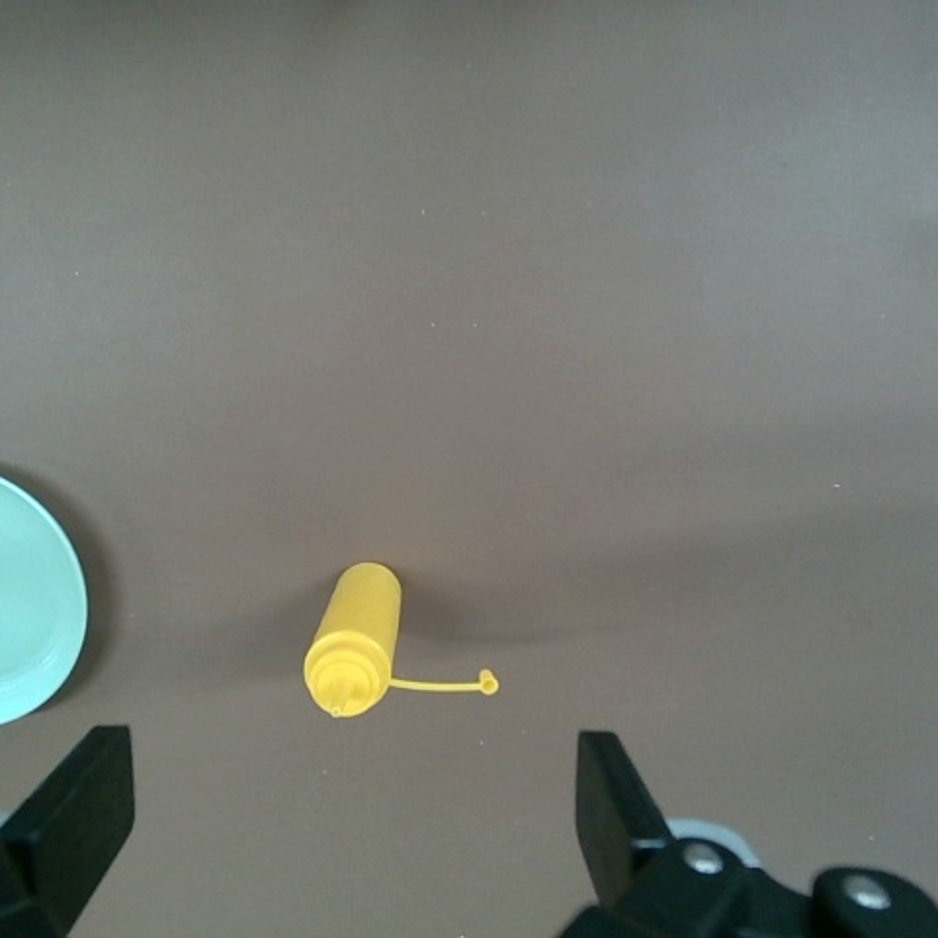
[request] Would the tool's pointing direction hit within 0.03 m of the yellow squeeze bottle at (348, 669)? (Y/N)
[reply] N
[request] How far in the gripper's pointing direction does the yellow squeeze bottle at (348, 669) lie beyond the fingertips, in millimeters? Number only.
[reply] 232
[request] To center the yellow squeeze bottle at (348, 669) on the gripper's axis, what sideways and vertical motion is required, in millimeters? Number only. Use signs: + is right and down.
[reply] (-21, 72)
